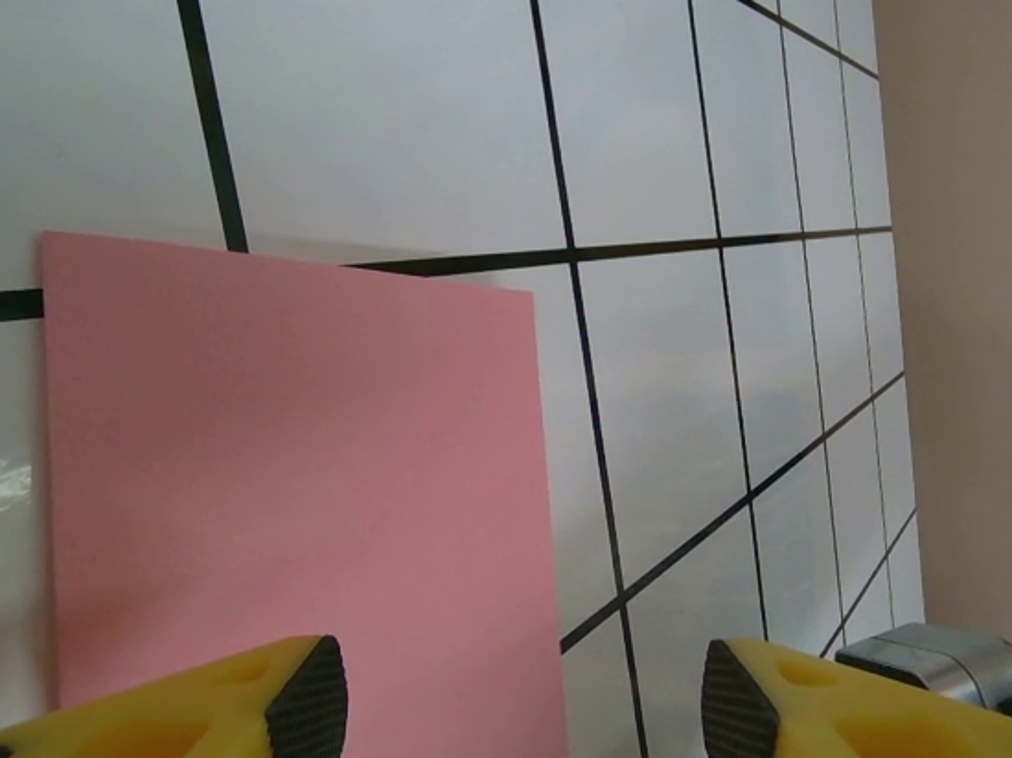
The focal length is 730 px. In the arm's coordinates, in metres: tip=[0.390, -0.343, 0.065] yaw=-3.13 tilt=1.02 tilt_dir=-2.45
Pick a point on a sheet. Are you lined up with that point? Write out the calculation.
Sheet: at (297, 493)
Where the gripper would land if it went straight down: (280, 620)
Error right in the picture ≈ 0.002 m
Error up in the picture ≈ 0.022 m
Picture right, in the arm's axes = (cos(yaw), sin(yaw)) = (cos(-3.13), sin(-3.13)) = (-1.000, -0.012)
Picture up, in the arm's axes = (-sin(yaw), cos(yaw)) = (0.012, -1.000)
Move = error right × picture right + error up × picture up = 0.002 × (-1.000, -0.012) + 0.022 × (0.012, -1.000) = (-0.002, -0.022) m
New position = tip + move = (0.390, -0.343) + (-0.002, -0.022) = (0.388, -0.365) m
Distance to move = √((-0.002)² + (-0.022)²) = 0.022 m
Lined up (within 0.02 m)? 0.022 ≥ 0.02, so no
